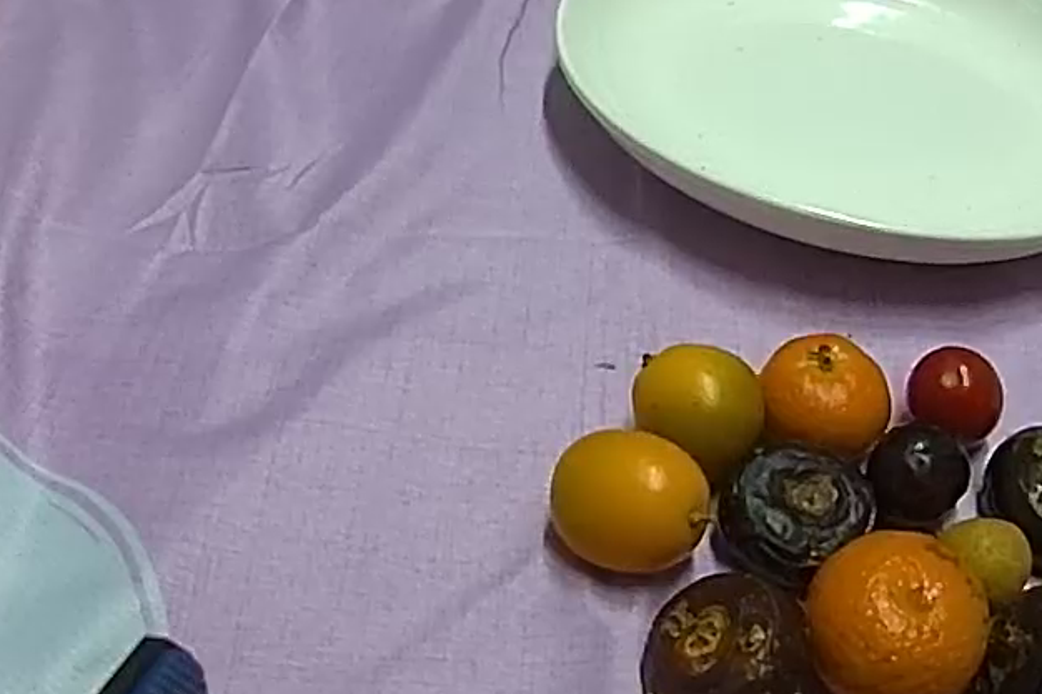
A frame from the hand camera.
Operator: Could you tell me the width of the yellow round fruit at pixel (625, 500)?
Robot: 39 mm
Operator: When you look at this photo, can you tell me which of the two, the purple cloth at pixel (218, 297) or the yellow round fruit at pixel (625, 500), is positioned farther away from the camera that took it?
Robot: the purple cloth
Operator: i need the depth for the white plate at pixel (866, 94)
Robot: 421 mm
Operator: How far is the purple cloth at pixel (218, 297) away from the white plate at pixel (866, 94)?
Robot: 274 mm
